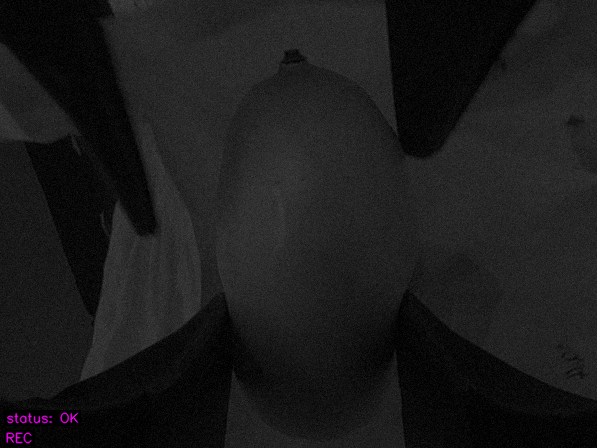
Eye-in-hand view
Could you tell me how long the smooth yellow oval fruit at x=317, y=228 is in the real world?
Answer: The longest measurement of the smooth yellow oval fruit at x=317, y=228 is around 0.105 metres.
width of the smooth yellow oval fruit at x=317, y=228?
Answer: The real-world width of the smooth yellow oval fruit at x=317, y=228 is close to 0.054 metres.
